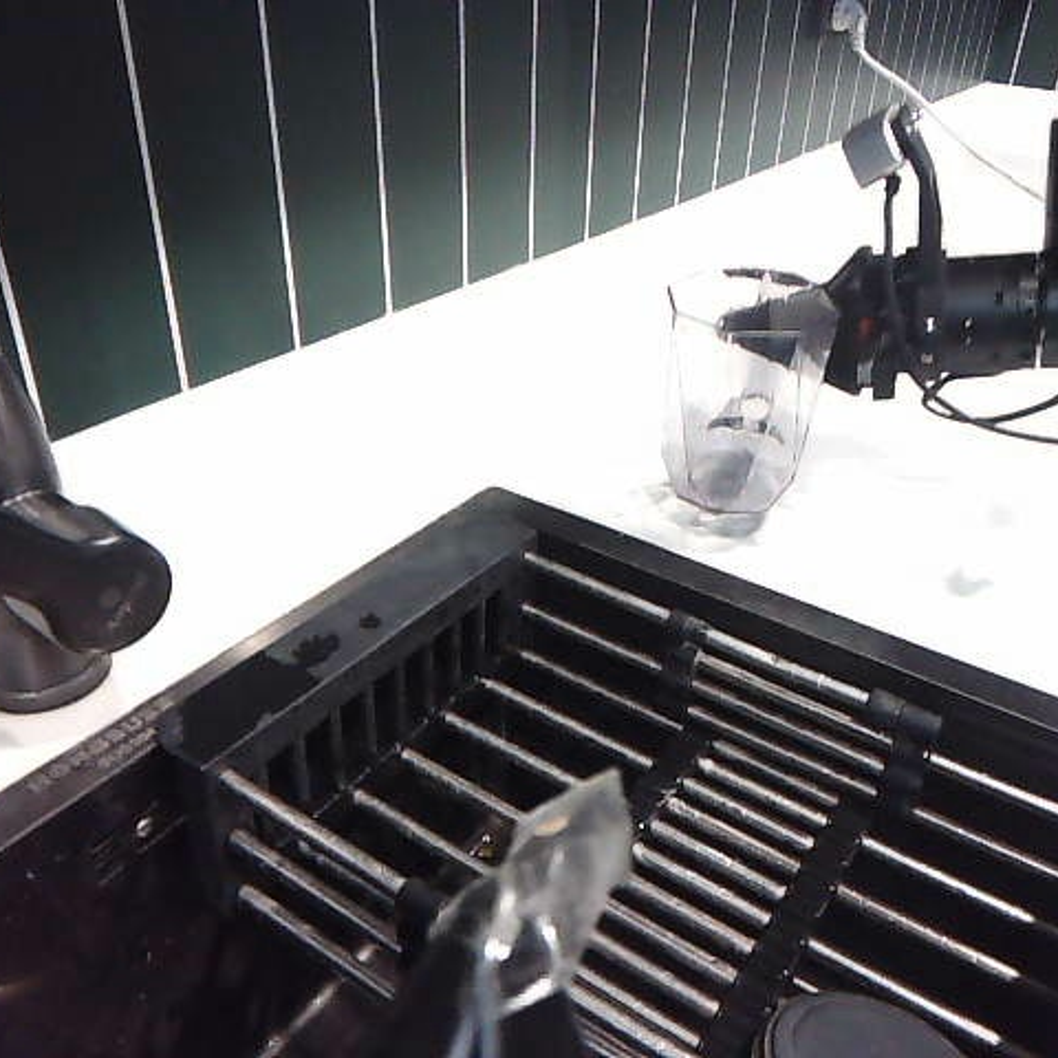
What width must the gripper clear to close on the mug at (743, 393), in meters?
0.071
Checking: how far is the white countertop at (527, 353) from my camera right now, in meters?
0.745
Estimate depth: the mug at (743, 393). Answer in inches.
18.3
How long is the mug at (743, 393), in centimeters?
12.2
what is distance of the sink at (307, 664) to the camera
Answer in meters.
0.414
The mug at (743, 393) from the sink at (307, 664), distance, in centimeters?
22.9
